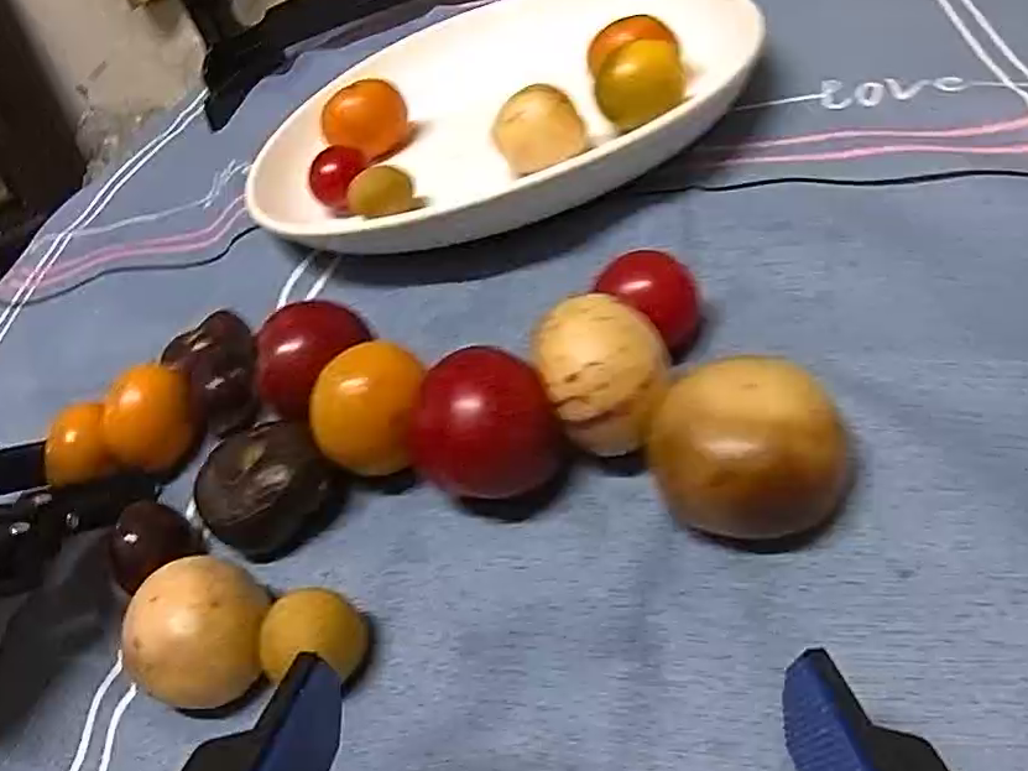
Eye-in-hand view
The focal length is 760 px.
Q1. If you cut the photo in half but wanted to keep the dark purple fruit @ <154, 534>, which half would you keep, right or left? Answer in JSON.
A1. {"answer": "left"}

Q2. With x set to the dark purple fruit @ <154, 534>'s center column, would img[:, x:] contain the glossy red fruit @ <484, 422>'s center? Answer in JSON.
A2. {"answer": "yes"}

